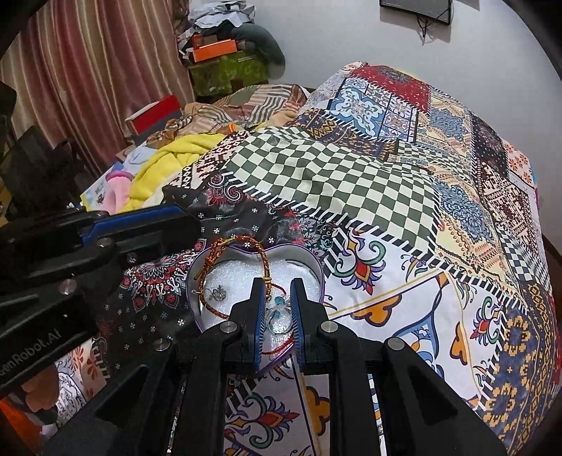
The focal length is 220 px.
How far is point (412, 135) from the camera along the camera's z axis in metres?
0.385

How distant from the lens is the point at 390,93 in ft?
1.389

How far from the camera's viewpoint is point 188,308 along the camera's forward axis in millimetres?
167

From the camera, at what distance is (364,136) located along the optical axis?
15.63 inches

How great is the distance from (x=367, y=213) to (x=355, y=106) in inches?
14.31

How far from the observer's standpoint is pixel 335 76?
49.4 centimetres

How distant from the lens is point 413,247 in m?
0.156

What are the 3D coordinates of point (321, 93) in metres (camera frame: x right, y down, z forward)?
(0.122, -0.356, 0.467)

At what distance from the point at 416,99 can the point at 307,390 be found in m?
0.674

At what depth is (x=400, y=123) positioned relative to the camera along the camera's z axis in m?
0.405

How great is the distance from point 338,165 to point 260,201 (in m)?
0.098

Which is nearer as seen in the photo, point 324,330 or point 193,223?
point 324,330

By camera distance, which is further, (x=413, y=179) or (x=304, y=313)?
(x=413, y=179)

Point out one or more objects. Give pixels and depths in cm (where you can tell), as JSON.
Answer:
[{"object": "red-gold cord bracelet", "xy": [261, 253]}, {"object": "heart-shaped tin", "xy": [312, 276], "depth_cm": 15.2}]

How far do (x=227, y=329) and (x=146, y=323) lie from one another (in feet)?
0.428

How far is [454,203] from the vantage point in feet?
0.638

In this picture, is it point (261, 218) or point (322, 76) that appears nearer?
point (261, 218)

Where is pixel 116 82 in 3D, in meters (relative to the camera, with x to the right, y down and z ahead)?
(-1.107, -1.052, 0.940)
